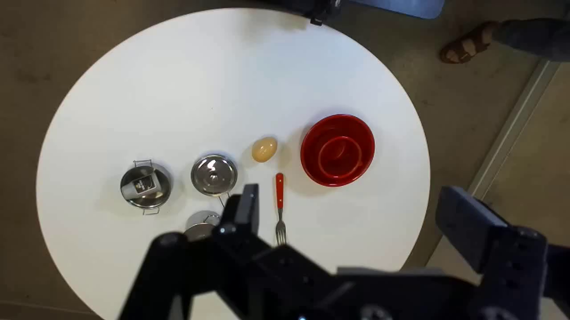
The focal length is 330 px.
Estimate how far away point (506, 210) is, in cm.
165.6
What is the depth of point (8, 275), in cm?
167.3
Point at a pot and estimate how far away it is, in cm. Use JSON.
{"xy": [164, 192], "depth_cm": 69.3}
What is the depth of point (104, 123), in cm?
65.3
